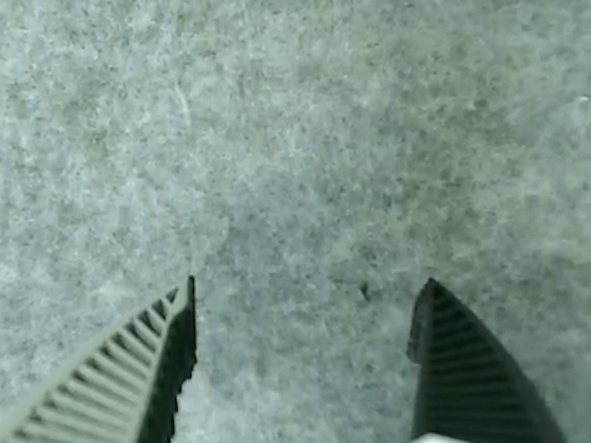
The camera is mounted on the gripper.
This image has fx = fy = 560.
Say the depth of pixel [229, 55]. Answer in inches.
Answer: 5.9 in
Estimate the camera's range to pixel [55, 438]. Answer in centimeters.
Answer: 8.2 cm
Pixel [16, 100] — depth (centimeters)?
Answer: 14.8 cm
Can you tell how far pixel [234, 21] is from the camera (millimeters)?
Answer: 150 mm
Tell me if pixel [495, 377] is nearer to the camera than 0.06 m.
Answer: No
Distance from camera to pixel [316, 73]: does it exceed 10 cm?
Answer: Yes
